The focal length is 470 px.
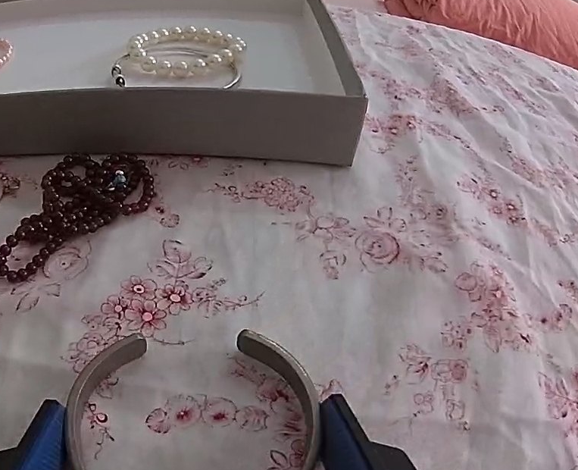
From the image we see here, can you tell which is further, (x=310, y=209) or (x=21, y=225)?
(x=310, y=209)

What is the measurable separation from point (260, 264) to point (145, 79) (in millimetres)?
140

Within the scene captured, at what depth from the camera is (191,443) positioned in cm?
11.1

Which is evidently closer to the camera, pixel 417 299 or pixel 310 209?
pixel 417 299

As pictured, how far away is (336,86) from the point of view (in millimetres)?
228

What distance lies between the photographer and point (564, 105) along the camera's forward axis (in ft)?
1.050

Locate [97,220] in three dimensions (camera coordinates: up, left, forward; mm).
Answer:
(6, 68, 158)

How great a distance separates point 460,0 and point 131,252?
1095 millimetres

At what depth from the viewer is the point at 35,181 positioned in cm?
17.4

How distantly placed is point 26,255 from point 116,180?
46 mm

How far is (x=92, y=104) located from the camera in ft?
0.553

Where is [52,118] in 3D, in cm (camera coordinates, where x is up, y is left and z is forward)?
(5.0, 9.4, 17.1)

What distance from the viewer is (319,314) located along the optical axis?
147 mm

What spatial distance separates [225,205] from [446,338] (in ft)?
0.308

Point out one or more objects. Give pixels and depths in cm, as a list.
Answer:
- pink floral cloth (499, 265): 17.6 cm
- orange duvet (514, 15): 96.2 cm

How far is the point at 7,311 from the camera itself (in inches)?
5.08

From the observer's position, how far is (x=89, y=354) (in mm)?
124

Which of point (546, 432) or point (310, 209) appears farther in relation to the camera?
point (310, 209)
